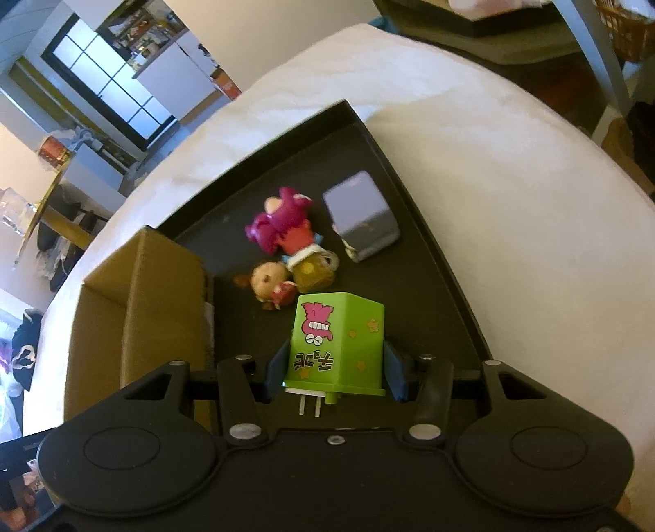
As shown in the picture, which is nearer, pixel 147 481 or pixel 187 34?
pixel 147 481

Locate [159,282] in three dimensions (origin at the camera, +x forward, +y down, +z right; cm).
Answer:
(22.3, 1.0, -14.8)

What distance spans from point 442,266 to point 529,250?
2.51 inches

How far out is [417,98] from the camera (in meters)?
0.300

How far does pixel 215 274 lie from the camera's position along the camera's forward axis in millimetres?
317

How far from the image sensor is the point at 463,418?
141 millimetres

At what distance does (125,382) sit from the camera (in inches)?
6.14

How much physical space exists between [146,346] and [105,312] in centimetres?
18.4

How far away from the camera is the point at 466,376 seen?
0.278ft

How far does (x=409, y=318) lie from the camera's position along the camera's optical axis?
20.3 centimetres

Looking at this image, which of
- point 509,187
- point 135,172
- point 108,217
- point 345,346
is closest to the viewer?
point 345,346

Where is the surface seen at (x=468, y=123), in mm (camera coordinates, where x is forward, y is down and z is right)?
(248, -140, 125)

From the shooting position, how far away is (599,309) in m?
0.137

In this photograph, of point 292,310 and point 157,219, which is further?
point 157,219

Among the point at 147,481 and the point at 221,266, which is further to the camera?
the point at 221,266

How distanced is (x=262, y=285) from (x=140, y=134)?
3.530 meters

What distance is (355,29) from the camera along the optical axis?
0.502m

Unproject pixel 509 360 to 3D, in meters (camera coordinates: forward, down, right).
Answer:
(0.155, 0.053, 0.102)

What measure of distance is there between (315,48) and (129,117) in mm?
3084

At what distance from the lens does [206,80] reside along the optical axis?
2134 millimetres

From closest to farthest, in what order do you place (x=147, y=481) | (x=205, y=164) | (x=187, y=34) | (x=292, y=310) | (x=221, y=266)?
1. (x=147, y=481)
2. (x=292, y=310)
3. (x=221, y=266)
4. (x=205, y=164)
5. (x=187, y=34)

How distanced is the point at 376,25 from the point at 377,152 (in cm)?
45.3

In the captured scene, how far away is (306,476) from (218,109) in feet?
8.720
